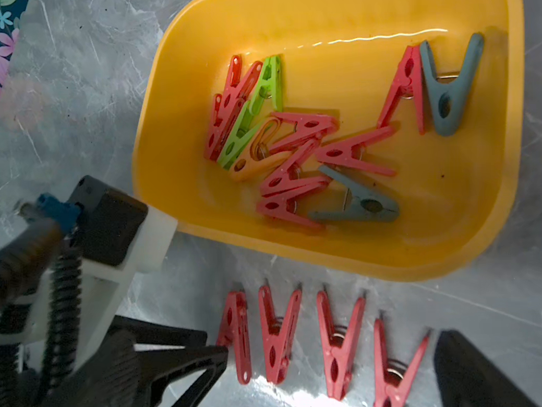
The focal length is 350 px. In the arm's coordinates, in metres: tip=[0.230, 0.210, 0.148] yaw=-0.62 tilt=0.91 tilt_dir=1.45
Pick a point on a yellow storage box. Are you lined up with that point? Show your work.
Yellow storage box: pixel (513, 61)
Going straight down, the gripper lands at: (397, 309)
Offset right in the picture ≈ 0.072 m
Offset up in the picture ≈ 0.101 m
Picture right, in the arm's axes = (cos(yaw), sin(yaw)) = (cos(-0.62), sin(-0.62)) = (0.814, -0.581)
Picture up, in the arm's axes = (-sin(yaw), cos(yaw)) = (0.581, 0.814)
Move = offset right × picture right + offset up × picture up = 0.072 × (0.814, -0.581) + 0.101 × (0.581, 0.814) = (0.117, 0.040) m
Target = tip + move = (0.230, 0.210) + (0.117, 0.040) = (0.347, 0.250) m
Length of the move = √(0.117² + 0.040²) = 0.124 m
Lined up (within 0.02 m)? 0.124 ≥ 0.02, so no
